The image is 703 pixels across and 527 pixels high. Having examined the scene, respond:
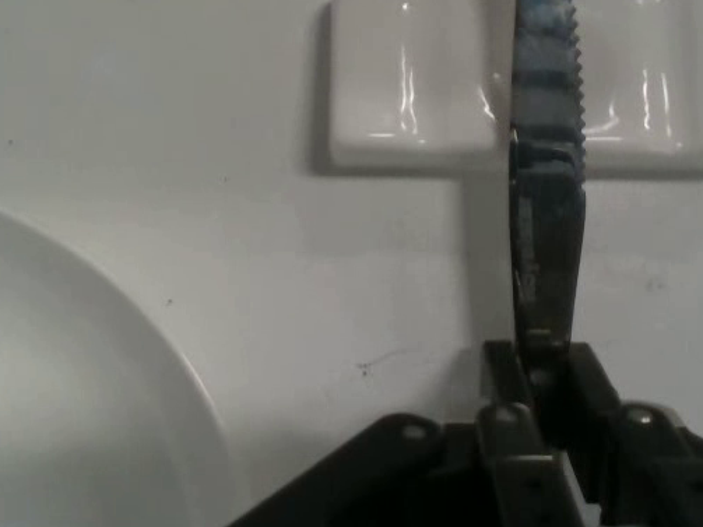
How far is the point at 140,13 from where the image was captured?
217mm

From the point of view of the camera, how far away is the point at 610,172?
8.56 inches

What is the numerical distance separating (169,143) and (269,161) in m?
0.03

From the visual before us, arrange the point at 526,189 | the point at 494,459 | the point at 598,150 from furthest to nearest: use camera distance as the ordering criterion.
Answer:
1. the point at 598,150
2. the point at 526,189
3. the point at 494,459

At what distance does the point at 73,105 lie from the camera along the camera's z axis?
0.21 m

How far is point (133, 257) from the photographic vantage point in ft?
0.70

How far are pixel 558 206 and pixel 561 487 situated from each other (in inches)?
3.20

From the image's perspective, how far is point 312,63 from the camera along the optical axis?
0.22m

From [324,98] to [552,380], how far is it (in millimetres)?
93

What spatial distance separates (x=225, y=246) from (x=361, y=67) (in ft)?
0.18

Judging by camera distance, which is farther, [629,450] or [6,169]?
[6,169]

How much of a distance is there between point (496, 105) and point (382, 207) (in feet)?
0.13

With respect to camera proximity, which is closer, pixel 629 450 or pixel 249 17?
pixel 629 450

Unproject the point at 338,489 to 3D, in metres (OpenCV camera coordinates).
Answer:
(-0.002, 0.032, 0.120)

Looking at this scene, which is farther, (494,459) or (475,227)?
(475,227)

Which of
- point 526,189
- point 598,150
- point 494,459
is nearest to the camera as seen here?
point 494,459

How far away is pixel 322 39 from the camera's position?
21.7cm

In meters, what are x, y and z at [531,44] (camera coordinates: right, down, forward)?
(0.038, -0.046, 0.176)

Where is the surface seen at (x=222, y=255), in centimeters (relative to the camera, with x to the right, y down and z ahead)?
(-3.2, -0.2, 21.4)

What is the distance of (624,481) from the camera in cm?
12.9

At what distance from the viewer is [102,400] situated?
0.20 m

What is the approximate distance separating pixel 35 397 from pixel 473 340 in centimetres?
10.6

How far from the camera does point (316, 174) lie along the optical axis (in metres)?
0.22
